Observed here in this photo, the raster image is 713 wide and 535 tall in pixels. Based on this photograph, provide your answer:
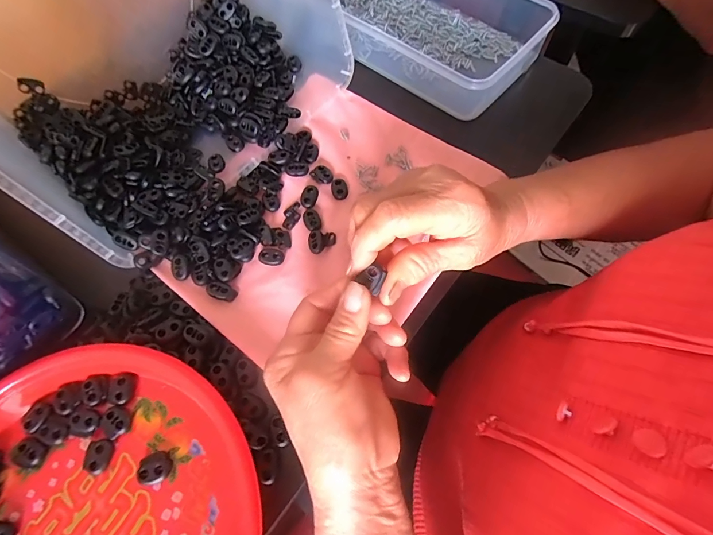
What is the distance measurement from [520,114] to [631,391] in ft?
1.056

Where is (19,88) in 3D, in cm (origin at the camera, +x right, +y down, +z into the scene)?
(-28.2, -15.0, 31.4)

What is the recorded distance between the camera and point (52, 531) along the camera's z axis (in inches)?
9.72

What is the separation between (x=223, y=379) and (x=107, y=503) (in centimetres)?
10.5

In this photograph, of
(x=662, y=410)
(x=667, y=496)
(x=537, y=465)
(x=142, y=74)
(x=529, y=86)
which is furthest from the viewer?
(x=529, y=86)

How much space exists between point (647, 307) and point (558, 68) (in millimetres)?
304

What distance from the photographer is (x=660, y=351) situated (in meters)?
0.203

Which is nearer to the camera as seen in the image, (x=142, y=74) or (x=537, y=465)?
(x=537, y=465)

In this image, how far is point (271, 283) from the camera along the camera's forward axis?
318 mm

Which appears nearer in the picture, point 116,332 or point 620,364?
point 620,364

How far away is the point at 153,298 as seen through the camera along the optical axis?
31.2cm

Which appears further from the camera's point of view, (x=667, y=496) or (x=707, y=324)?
(x=707, y=324)

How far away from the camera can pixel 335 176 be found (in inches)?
14.05

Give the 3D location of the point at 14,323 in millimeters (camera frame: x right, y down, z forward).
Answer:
(-236, 39, 259)

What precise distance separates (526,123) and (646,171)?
143 millimetres

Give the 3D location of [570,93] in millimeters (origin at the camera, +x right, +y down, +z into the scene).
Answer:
(229, -187, 402)

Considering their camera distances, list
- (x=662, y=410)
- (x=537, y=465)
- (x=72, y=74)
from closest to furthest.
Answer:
(x=662, y=410), (x=537, y=465), (x=72, y=74)

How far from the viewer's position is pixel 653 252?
0.247 metres

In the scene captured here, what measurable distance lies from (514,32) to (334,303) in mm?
374

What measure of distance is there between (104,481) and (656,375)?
349 millimetres

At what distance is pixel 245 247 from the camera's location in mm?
321

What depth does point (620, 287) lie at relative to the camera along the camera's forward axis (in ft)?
0.809

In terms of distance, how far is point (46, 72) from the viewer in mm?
324
